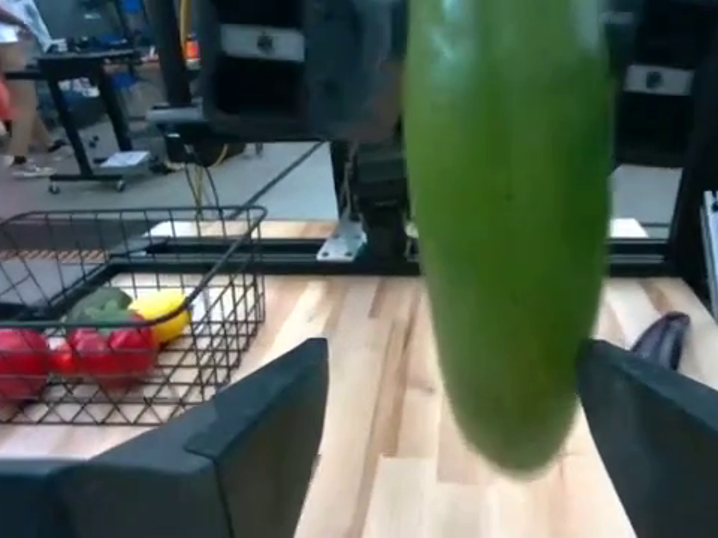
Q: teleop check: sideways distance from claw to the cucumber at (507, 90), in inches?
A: My estimate is 0.3 in right.
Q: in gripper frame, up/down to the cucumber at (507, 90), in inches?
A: Estimate: 2.2 in up.
